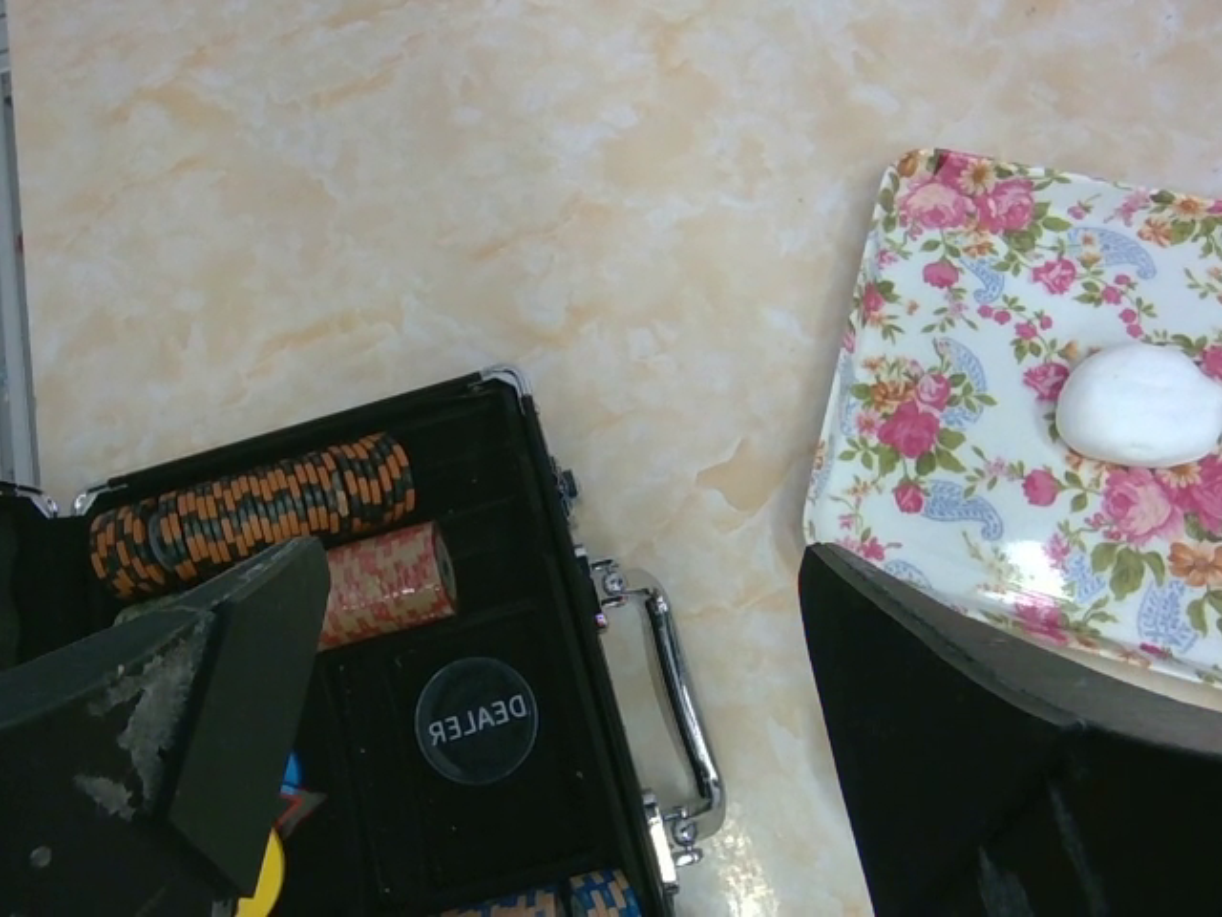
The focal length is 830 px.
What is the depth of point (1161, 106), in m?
0.398
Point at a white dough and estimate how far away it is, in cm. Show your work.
Location: (1140, 415)
Opposite edges: (1133, 465), (1155, 346)
Size in pixels = √((1155 − 1133)² + (465 − 346)²) = 121 px
Actual size ≈ 5.1 cm
Distance = focal length × actual size / size in pixels = 830 × 5.1 / 121 = 35.0 cm
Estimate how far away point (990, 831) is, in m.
0.083
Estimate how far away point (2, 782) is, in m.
0.065
